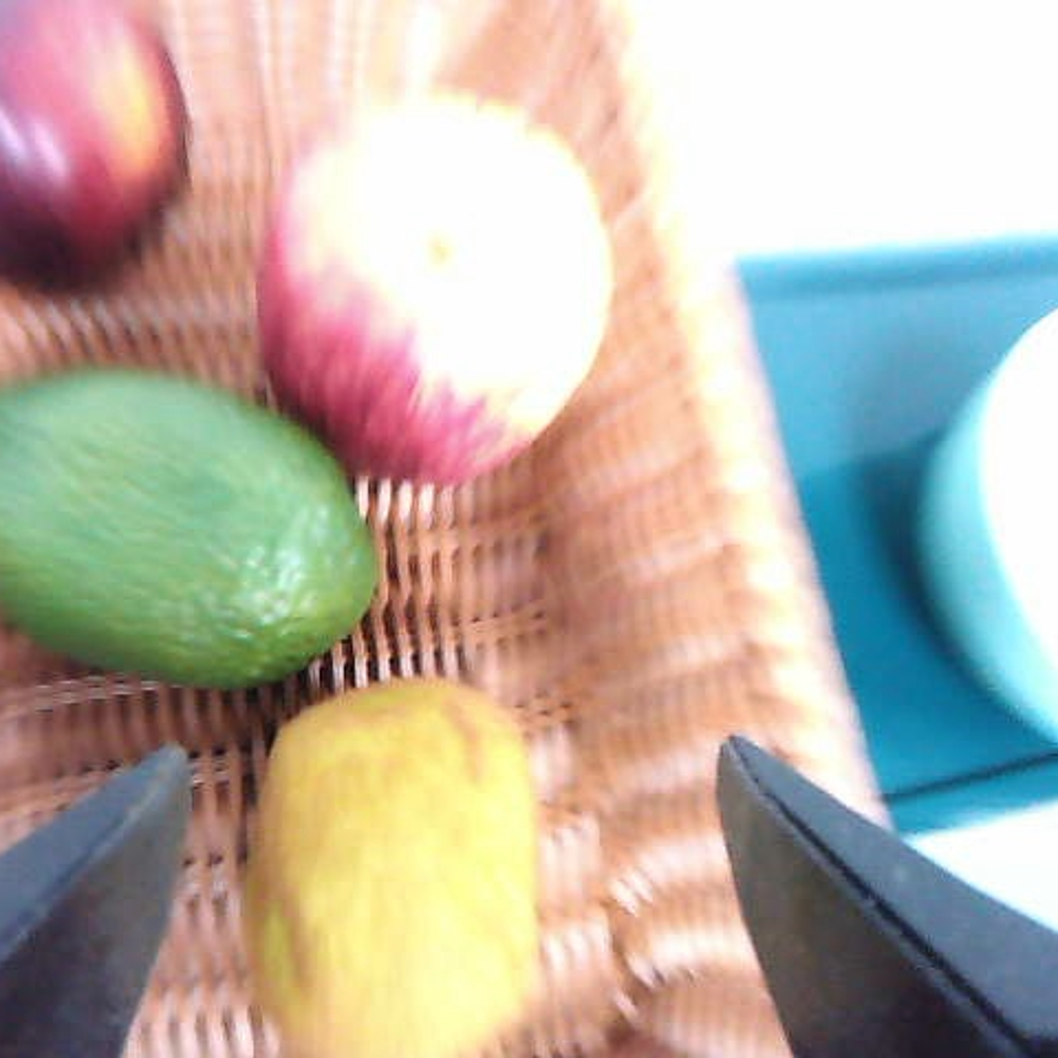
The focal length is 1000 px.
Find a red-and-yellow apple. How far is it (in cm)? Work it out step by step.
Position in the image: (430, 289)
Edges: (263, 266), (609, 311)
Size in pixels = sqrt((609 - 263)^2 + (311 - 266)^2) = 349 px
True size: about 6.8 cm
Distance = focal length * true size / size in pixels = 1000 * 6.8 / 349 = 19.5 cm
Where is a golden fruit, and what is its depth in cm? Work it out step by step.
Position in the image: (391, 862)
Edges: (247, 868), (538, 868)
Size in pixels = 538 - 247 = 291 px
True size: about 5.3 cm
Distance = focal length * true size / size in pixels = 1000 * 5.3 / 291 = 18.2 cm
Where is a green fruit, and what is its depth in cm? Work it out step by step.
Position in the image: (157, 532)
Edges: (123, 674), (182, 377)
Size in pixels = sqrt((182 - 123)^2 + (674 - 377)^2) = 303 px
True size: about 5.7 cm
Distance = focal length * true size / size in pixels = 1000 * 5.7 / 303 = 18.8 cm
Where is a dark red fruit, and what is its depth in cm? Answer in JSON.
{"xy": [12, 133], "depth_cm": 18.8}
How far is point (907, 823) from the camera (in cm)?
25.5
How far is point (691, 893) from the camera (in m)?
0.21
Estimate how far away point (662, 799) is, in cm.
21.2
